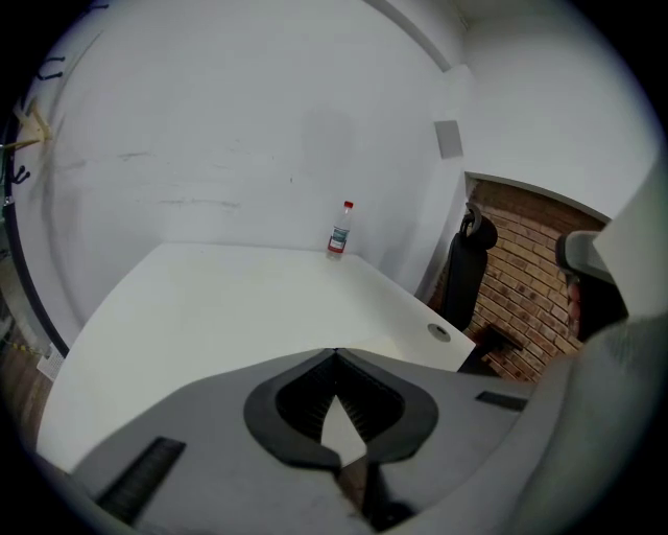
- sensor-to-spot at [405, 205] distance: 32.6 inches
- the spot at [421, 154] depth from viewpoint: 28.2 inches
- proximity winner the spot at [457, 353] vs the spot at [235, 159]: the spot at [457, 353]
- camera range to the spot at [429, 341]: 12.5 inches
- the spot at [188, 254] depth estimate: 14.9 inches
